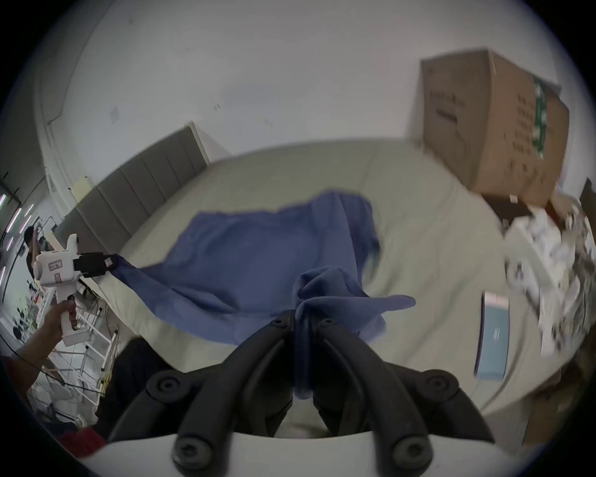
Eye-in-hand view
[INFO] depth reading for the spot at (x=331, y=102): 31.8 inches.
[INFO] the spot at (x=455, y=190) or the spot at (x=186, y=352) in front: The spot at (x=186, y=352).
[INFO] measured distance the spot at (x=391, y=254) to the spot at (x=246, y=234): 13.4 inches.
[INFO] camera-nearest of the spot at (x=391, y=254) and the spot at (x=198, y=194): The spot at (x=391, y=254).
[INFO] the spot at (x=436, y=240) or the spot at (x=246, y=234) in front: The spot at (x=436, y=240).
